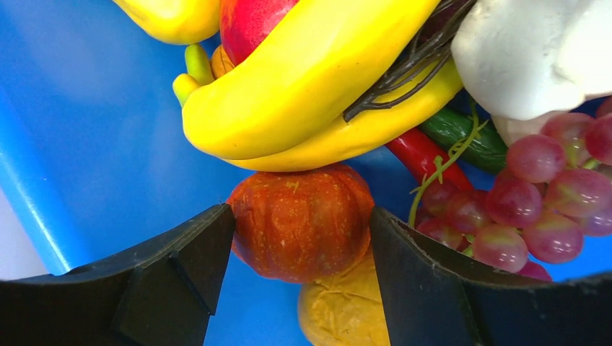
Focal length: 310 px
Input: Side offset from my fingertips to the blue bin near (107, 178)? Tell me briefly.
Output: Around 8.3 cm left.
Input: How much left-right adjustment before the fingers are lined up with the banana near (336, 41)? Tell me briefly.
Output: Roughly 1.2 cm right.
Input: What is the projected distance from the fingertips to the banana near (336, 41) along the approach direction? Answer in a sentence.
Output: The banana near (336, 41) is 0.8 cm ahead.
